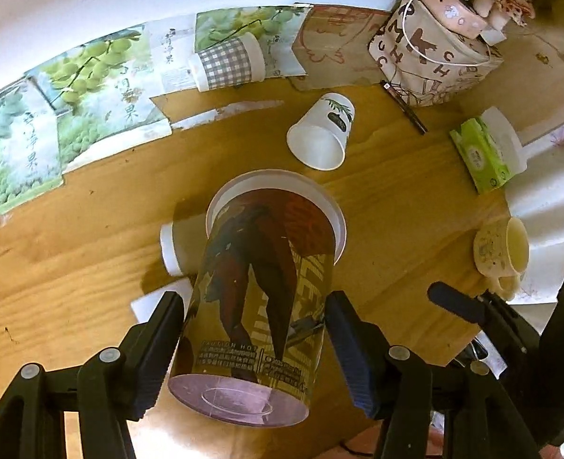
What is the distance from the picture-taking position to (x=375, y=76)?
43.7 centimetres

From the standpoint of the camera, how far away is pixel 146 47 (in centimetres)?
27.4

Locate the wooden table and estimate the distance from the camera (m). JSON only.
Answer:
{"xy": [63, 261], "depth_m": 0.265}

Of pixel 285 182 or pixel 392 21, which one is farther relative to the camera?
pixel 392 21

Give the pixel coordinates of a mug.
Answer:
[501, 252]

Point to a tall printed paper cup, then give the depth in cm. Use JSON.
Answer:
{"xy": [265, 285], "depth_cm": 10.7}

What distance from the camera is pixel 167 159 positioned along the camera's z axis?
32.2cm

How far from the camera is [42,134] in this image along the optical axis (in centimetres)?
27.8

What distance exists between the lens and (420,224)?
15.82 inches

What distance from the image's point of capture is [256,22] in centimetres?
31.2

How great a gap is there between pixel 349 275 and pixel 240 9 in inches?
13.98

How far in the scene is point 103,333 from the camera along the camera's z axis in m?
0.265

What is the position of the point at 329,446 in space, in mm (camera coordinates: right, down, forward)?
(71, 286, 305)

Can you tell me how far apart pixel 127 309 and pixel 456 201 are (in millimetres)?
514

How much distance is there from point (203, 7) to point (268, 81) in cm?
15.0

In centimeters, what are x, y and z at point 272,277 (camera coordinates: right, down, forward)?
(-0.4, 1.8, 11.0)

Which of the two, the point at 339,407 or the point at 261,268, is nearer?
the point at 261,268

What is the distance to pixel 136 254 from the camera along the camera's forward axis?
0.293m

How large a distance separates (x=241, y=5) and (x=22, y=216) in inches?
14.96

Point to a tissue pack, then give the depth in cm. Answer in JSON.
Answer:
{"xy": [483, 157], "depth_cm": 41.1}

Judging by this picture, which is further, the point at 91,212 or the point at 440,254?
the point at 440,254
